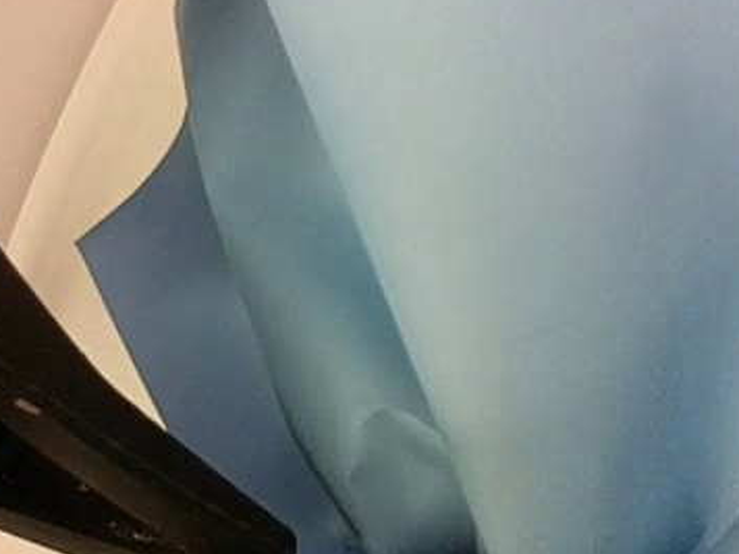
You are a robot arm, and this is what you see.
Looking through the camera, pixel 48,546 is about 11cm away.
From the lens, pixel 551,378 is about 7cm away.
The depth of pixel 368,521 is 9cm.
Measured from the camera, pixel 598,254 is 7cm away.
